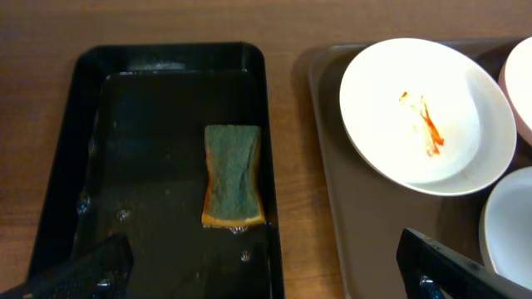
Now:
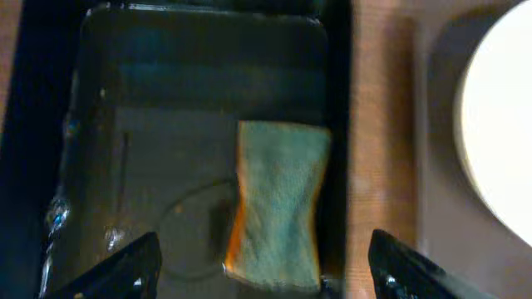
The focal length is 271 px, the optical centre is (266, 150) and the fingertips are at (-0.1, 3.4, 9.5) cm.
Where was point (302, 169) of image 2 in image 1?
[244, 148]
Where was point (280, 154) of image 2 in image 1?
[230, 140]
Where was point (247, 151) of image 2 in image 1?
[209, 142]
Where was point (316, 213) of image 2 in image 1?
[257, 177]
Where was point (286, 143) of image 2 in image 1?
[232, 133]
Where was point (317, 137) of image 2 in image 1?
[251, 128]
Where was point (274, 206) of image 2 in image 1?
[229, 171]
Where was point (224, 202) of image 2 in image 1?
[200, 184]
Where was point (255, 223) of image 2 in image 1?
[217, 184]
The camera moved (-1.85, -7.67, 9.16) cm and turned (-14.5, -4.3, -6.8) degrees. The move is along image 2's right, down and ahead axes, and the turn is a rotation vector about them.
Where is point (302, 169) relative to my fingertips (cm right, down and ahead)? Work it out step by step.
In image 1: (244, 148)
Lens distortion: small
With the camera's turn undone = (244, 148) rotated by (14.5, 4.3, 6.8) degrees = (269, 77)
Disparity in y = 77 − 169 = -92 px
Pixels from centre = 77 − 150 = -73 px
Depth = (focal length × move down − pixels from centre × move ahead) ÷ disparity = (271 × (-7.67) − (-73) × 9.16) ÷ (-92) = (-2078.57 − (-668.68)) ÷ (-92) = -1409.89 ÷ (-92) = 15.3 cm
Right of the camera = (x − centre x) × depth ÷ focal length = (302 − 266) × 15.3 ÷ 271 = 2.0 cm
Down from the camera = (y − centre y) × depth ÷ focal length = (169 − 150) × 15.3 ÷ 271 = 1.1 cm
From the fingertips = (right, down, depth) − fingertips = (2.0, 1.1, 15.3) − (-0.1, 3.4, 9.5) = (2.1, -2.3, 5.8) cm
Between the fingers? no
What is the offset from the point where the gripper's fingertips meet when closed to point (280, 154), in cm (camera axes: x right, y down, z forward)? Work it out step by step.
In image 1: (230, 140)
Lens distortion: small
With the camera's turn undone = (230, 140) rotated by (14.5, 4.3, 6.8) degrees = (255, 66)
Disparity in y = 66 − 154 = -88 px
Pixels from centre = 66 − 150 = -84 px
Depth = (focal length × move down − pixels from centre × move ahead) ÷ disparity = (271 × (-7.67) − (-84) × 9.16) ÷ (-88) = (-2078.57 − (-769.44)) ÷ (-88) = -1309.13 ÷ (-88) = 14.9 cm
Right of the camera = (x − centre x) × depth ÷ focal length = (280 − 266) × 14.9 ÷ 271 = 0.8 cm
Down from the camera = (y − centre y) × depth ÷ focal length = (154 − 150) × 14.9 ÷ 271 = 0.2 cm
From the fingertips = (right, down, depth) − fingertips = (0.8, 0.2, 14.9) − (-0.1, 3.4, 9.5) = (0.9, -3.2, 5.4) cm
Between the fingers? no
